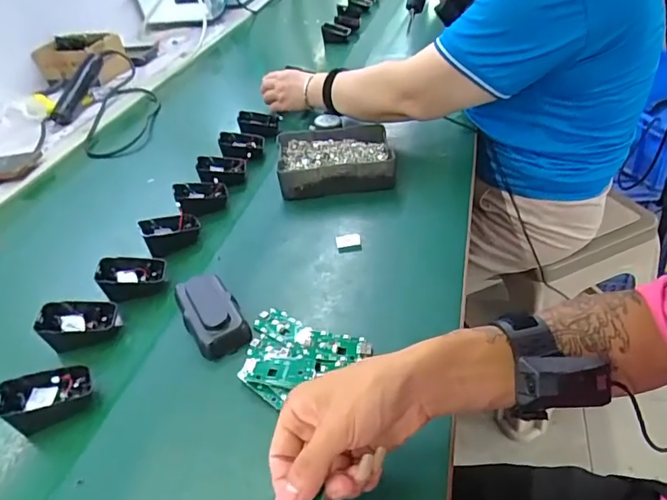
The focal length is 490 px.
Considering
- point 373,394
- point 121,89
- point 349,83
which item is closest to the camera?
point 373,394

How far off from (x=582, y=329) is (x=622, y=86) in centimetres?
48.0

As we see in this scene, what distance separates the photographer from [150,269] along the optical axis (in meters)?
0.59

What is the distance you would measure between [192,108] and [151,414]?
36.19 inches

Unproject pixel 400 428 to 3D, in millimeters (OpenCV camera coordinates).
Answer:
(46, 121, 331)

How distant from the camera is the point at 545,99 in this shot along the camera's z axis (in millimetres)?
677

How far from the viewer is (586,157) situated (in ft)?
2.43

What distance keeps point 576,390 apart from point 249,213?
485 mm

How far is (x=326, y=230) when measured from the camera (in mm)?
623

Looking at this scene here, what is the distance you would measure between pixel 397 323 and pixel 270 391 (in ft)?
0.49

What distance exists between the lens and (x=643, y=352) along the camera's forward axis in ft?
1.17

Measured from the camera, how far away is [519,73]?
646mm

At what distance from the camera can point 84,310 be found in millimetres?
547

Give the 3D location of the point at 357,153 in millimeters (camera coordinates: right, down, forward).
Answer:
(35, -139, 710)

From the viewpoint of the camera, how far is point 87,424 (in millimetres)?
463

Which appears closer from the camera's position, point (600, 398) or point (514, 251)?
point (600, 398)

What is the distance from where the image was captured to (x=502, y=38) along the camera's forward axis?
0.64 metres

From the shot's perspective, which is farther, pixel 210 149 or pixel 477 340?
pixel 210 149

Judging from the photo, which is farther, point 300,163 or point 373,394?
point 300,163

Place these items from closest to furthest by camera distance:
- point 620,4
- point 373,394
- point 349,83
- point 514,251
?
point 373,394 → point 620,4 → point 349,83 → point 514,251

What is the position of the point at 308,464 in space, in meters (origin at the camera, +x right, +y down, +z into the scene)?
(-0.015, 0.133, 0.305)

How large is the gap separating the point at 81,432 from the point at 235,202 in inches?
13.75

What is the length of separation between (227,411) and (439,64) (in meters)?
0.53
